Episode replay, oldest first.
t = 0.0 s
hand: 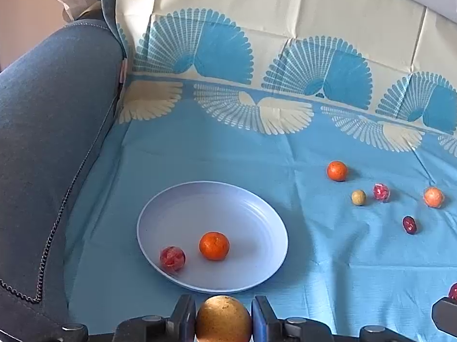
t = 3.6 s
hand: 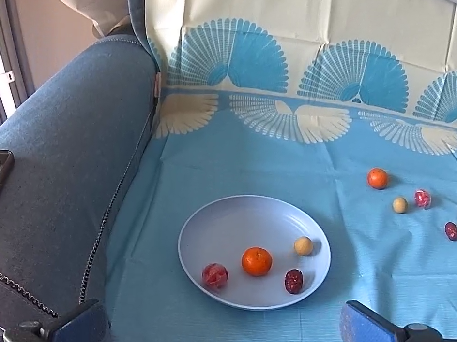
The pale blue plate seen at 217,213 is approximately 7.8 inches in width.
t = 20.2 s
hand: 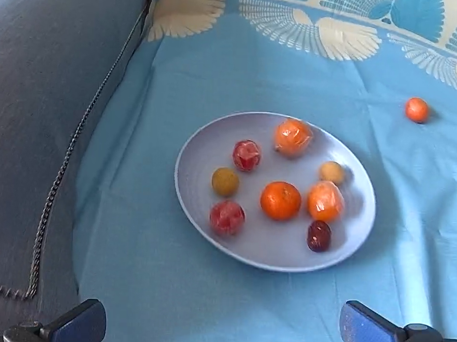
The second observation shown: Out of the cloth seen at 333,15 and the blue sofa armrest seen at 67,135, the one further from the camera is the cloth.
